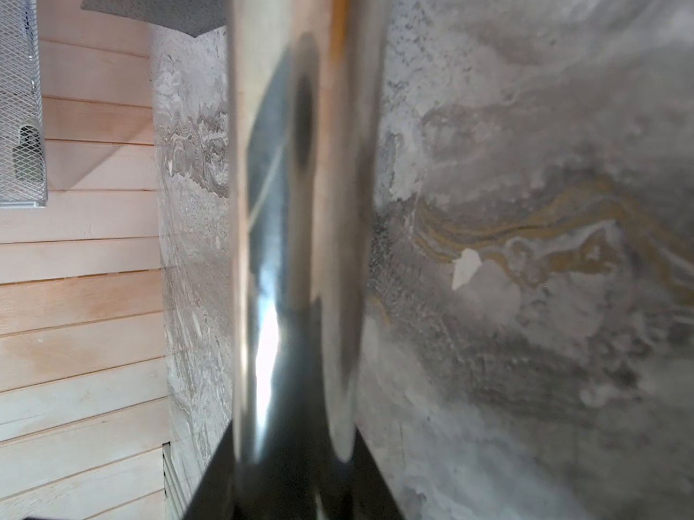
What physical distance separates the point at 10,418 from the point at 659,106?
68.9cm

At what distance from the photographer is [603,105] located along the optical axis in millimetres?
81

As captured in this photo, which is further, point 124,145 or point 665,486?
point 124,145

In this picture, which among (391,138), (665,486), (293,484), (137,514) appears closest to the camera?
(293,484)

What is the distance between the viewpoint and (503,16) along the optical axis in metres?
0.093

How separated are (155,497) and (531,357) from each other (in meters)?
0.713

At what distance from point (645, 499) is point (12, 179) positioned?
0.531m

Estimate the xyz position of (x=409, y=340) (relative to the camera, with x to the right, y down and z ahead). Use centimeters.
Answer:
(2.0, 2.5, 13.0)

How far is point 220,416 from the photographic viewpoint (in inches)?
12.36

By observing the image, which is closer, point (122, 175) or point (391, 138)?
point (391, 138)

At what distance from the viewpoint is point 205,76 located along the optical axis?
0.272 m

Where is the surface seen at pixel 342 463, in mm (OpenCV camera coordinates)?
(-2, 33, 66)

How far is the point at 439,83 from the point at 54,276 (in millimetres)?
575

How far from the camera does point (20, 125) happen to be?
1.153ft

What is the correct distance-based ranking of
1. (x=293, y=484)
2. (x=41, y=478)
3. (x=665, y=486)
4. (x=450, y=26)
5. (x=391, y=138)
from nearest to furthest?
(x=293, y=484) < (x=665, y=486) < (x=450, y=26) < (x=391, y=138) < (x=41, y=478)

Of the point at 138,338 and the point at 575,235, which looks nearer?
the point at 575,235

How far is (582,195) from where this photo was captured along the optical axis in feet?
0.281

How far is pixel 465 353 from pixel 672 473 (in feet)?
0.144

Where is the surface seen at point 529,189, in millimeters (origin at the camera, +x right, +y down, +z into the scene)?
(43, -16, 93)

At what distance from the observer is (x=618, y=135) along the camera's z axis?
79 mm

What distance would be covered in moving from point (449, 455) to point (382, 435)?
1.21 inches

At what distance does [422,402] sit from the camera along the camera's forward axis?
128 millimetres

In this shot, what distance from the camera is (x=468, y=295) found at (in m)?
0.110
